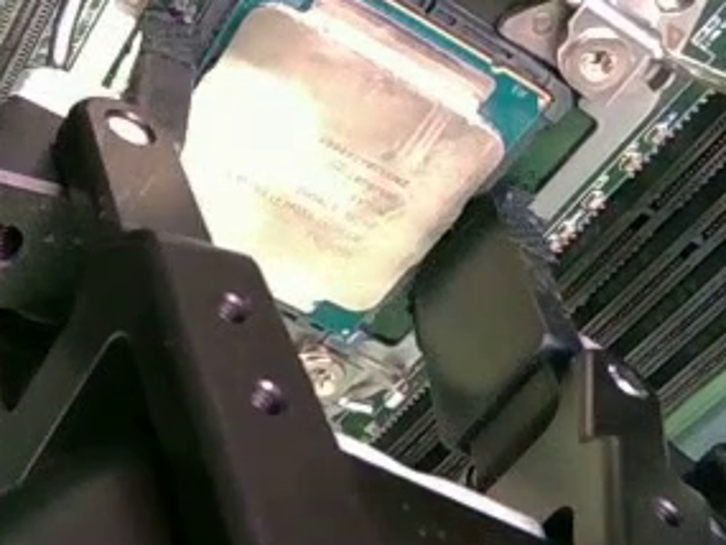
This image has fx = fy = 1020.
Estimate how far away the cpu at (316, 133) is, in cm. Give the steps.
True size ≈ 4.4 cm
Edges: (209, 68), (455, 219)
Size in pixels = √((455 - 209)² + (219 - 68)²) = 289 px
Distance from the camera = focal length × true size / size in pixels = 1020 × 4.4 / 289 = 15.5 cm
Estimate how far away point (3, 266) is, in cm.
10.6
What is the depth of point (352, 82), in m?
0.138
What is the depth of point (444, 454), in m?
0.185
